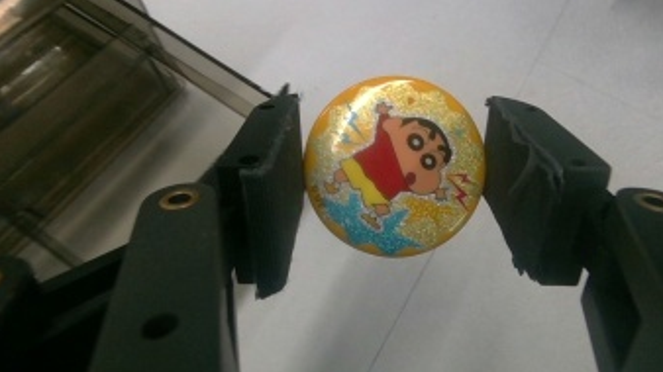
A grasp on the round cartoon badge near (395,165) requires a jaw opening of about 0.040 meters.
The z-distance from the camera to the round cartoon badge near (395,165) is 0.092 meters.
